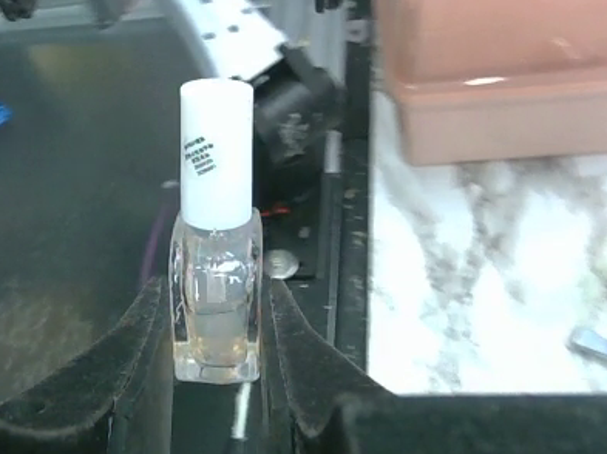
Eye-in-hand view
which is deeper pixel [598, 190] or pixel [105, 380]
Probably pixel [598, 190].
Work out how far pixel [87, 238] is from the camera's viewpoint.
57.1 centimeters, roughly.
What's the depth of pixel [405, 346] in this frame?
Maybe 48.0 centimeters.
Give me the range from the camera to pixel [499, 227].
52.1 centimeters.
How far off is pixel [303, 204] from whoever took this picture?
Maybe 55.7 centimeters.
